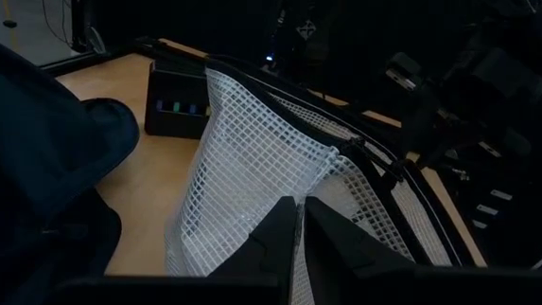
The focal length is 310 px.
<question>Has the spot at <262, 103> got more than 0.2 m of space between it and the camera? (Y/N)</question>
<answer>N</answer>
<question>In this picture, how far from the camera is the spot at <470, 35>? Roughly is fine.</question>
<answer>~0.39 m</answer>
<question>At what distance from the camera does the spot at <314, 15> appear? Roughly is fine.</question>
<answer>~0.61 m</answer>
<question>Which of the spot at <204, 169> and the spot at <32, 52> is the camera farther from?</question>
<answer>The spot at <32, 52></answer>
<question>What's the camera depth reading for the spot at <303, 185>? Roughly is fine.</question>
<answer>~0.12 m</answer>
